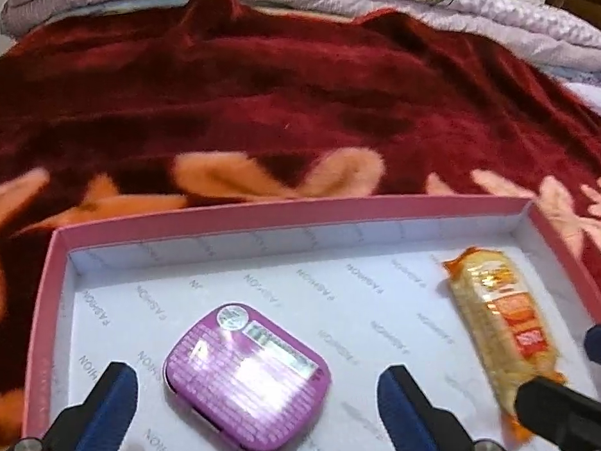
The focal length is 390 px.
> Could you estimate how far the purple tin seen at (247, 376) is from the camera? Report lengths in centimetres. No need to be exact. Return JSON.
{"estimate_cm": 14}
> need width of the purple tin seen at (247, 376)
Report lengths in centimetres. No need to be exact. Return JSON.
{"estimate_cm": 6}
